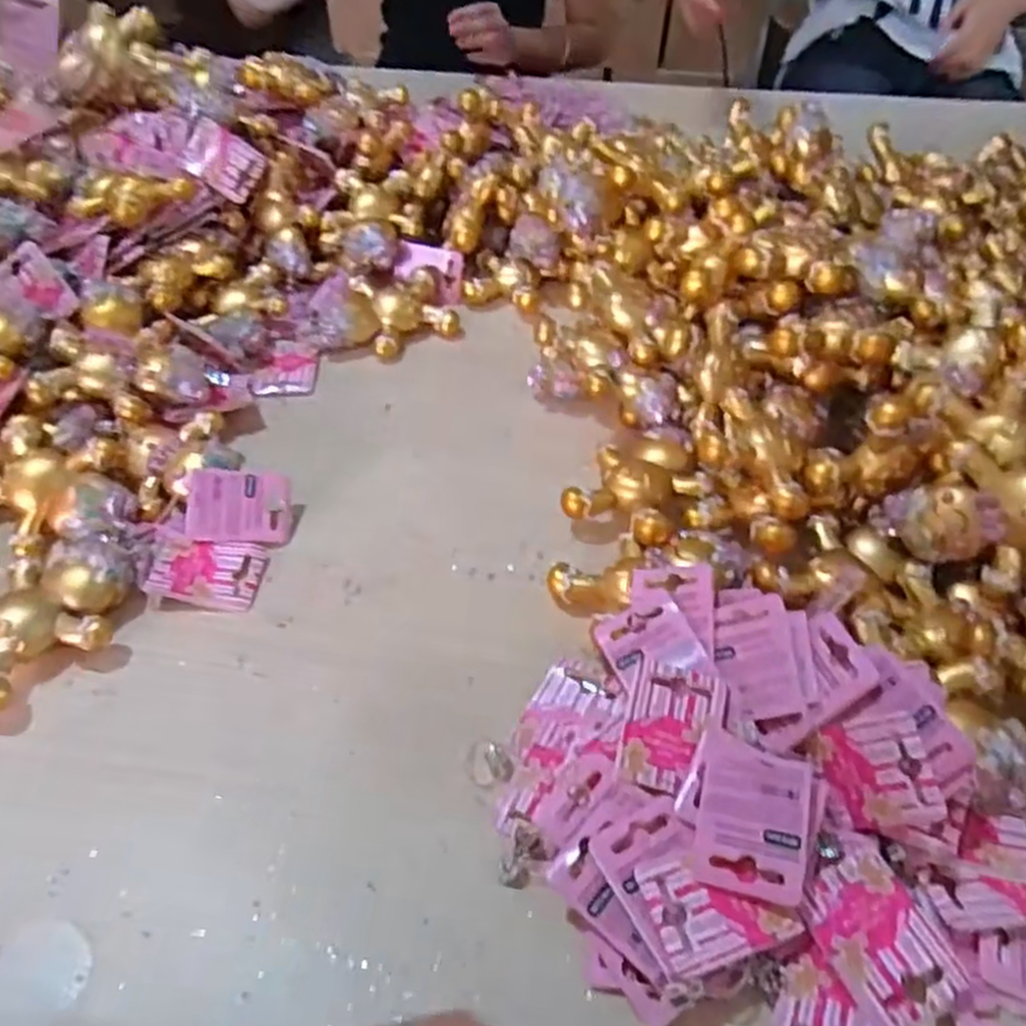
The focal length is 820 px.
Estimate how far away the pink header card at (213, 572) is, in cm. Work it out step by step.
Endpoints: (148, 567), (263, 579)
Real span ~ 6.9 cm
Apparent span = sqrt((263 - 148)**2 + (579 - 567)**2) = 116 px
Distance = focal length * real span / apparent span = 820 * 6.9 / 116 = 48.8 cm
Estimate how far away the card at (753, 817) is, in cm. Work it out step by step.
Endpoints: (744, 741), (744, 896)
Real span ~ 6.8 cm
Apparent span = 896 - 741 = 155 px
Distance = focal length * real span / apparent span = 820 * 6.8 / 155 = 36.0 cm
